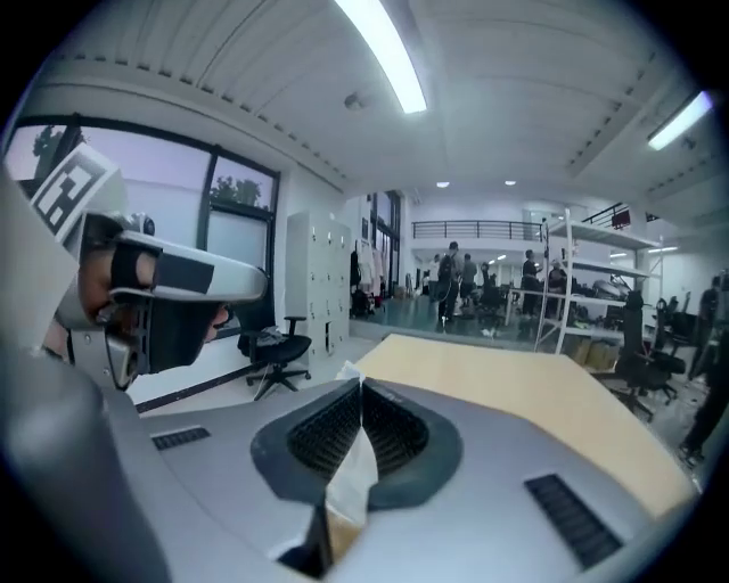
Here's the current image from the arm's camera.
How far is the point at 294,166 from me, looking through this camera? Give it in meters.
1.876 meters
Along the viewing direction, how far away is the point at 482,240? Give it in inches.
172.4 inches
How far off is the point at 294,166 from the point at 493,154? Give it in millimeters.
2608 millimeters
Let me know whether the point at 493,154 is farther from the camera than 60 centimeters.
Yes
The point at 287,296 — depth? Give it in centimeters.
199.1 centimeters
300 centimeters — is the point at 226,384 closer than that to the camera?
Yes
